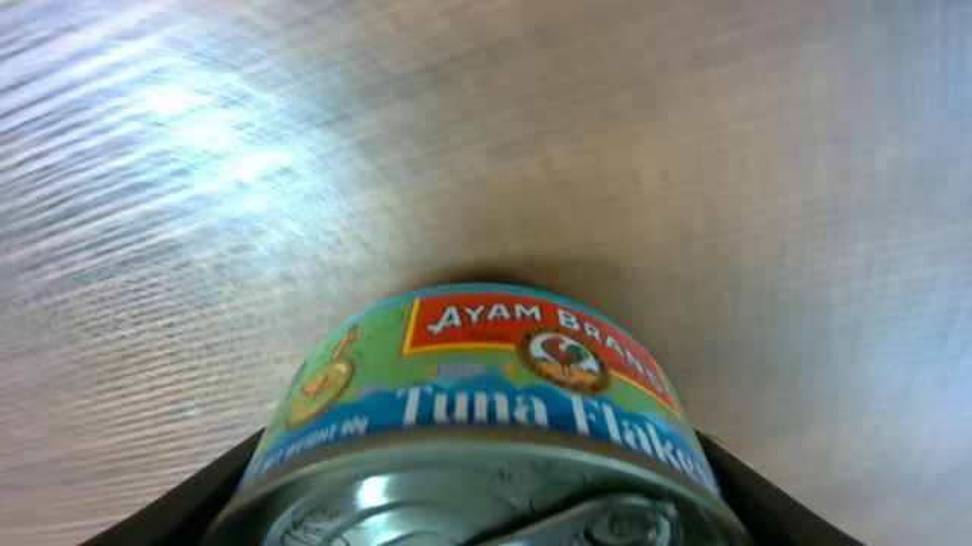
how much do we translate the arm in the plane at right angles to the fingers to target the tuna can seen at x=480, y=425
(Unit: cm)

right by 0.0, up by 3.1

